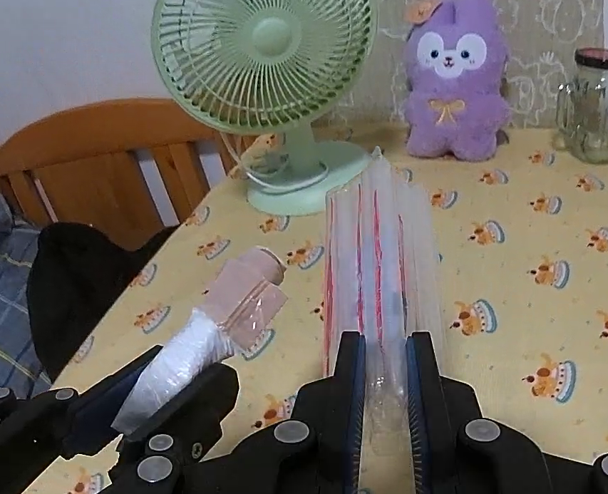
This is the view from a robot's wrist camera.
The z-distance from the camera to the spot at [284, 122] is 44 centimeters.
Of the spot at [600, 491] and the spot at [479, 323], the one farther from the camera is the spot at [479, 323].
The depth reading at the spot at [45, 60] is 81 centimeters.
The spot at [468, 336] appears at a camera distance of 31 centimeters.
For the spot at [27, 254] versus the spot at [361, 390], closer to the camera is the spot at [361, 390].
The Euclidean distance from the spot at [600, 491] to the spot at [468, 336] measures 27 centimeters.
